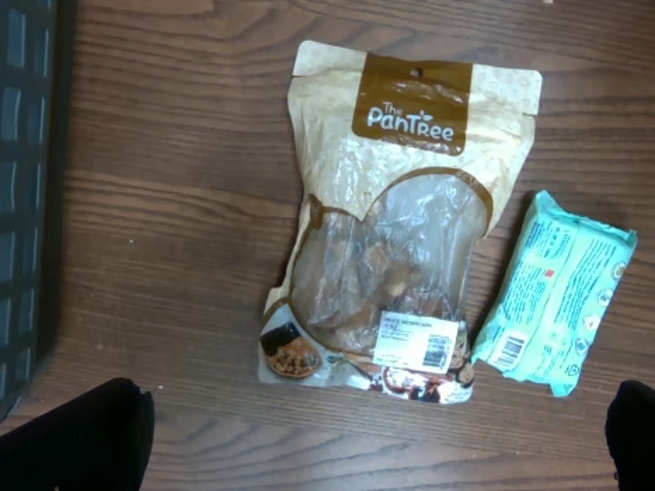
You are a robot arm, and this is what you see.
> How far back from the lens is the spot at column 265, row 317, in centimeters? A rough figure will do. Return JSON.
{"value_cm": 31}
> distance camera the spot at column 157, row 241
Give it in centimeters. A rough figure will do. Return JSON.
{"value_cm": 32}
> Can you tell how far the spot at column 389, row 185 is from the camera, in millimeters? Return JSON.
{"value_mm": 278}
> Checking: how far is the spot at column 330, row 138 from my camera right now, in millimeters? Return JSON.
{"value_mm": 277}
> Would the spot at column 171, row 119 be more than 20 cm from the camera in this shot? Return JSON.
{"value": true}
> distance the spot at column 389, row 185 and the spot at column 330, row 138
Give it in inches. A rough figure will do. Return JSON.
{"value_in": 2}
